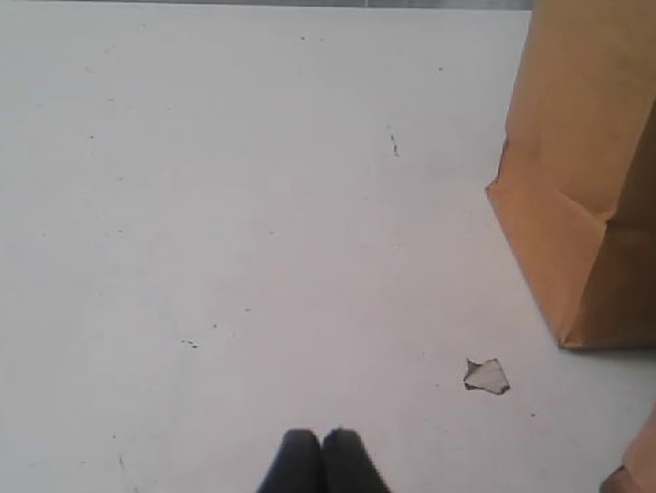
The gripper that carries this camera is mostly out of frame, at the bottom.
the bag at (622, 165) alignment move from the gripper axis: Right by 11 cm and up by 3 cm
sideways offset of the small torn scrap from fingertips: Right by 8 cm
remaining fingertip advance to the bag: 15 cm
